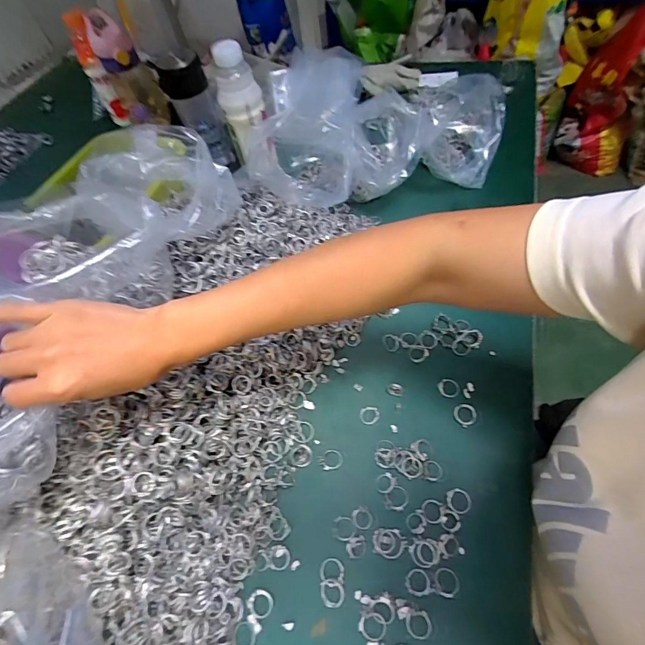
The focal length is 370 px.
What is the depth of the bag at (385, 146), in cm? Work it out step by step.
Endpoints: (388, 90), (383, 196)
True size: about 17.0 cm
Apparent size = sqrt((388 - 383)^2 + (196 - 90)^2) = 106 px
Depth = focal length * true size / apparent size = 370 * 17.0 / 106 = 59.3 cm
